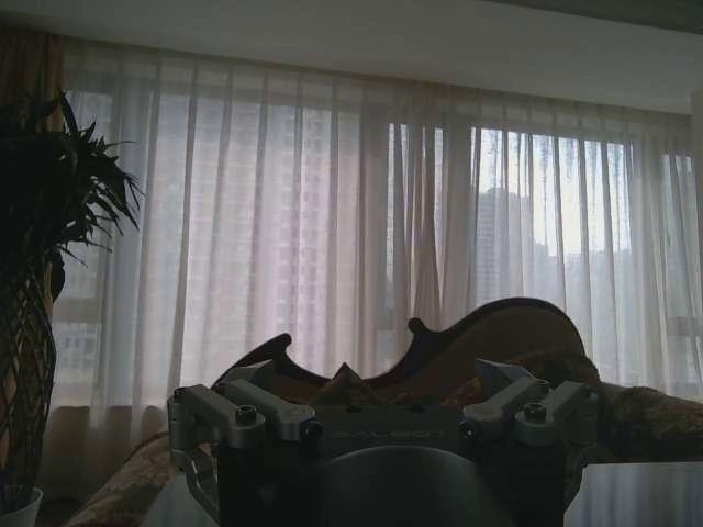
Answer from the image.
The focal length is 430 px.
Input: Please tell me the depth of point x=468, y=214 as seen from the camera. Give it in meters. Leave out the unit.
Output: 2.570
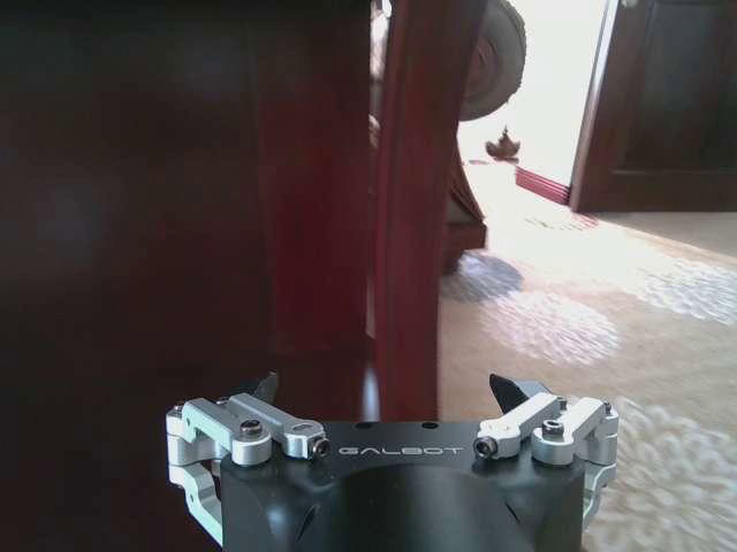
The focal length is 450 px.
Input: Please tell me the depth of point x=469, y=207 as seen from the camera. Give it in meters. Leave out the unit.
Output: 1.219
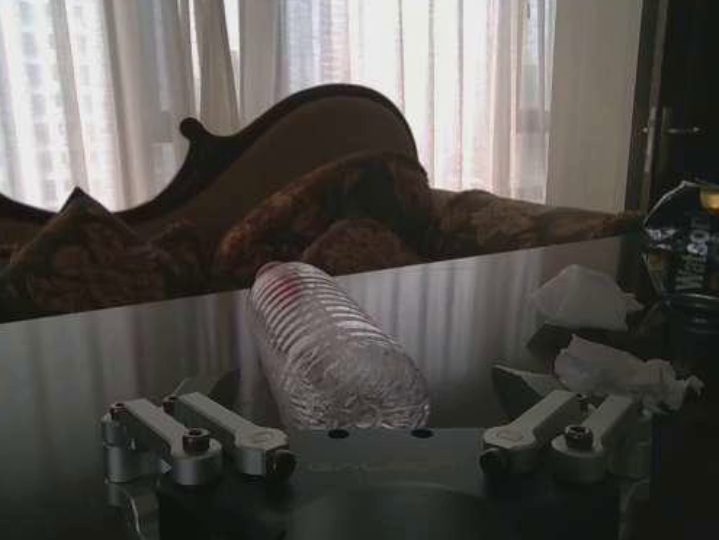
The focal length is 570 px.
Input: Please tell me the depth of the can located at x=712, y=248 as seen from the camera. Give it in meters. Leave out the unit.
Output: 0.465
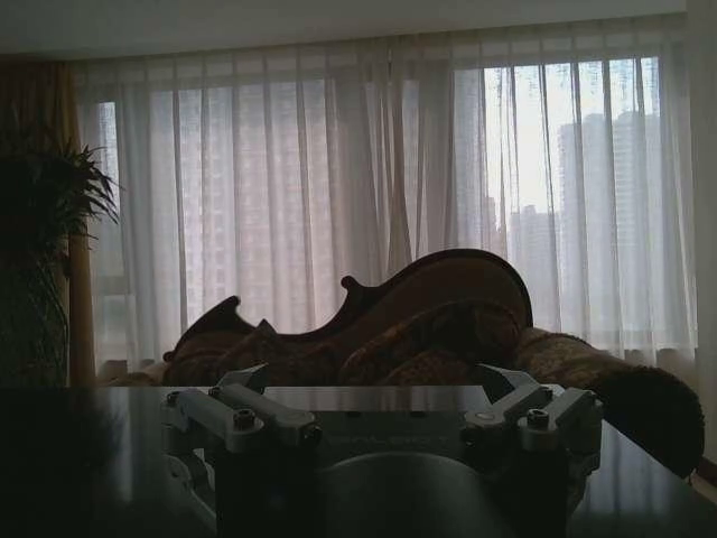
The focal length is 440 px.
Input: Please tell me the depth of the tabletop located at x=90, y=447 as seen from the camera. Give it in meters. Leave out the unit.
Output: 0.552
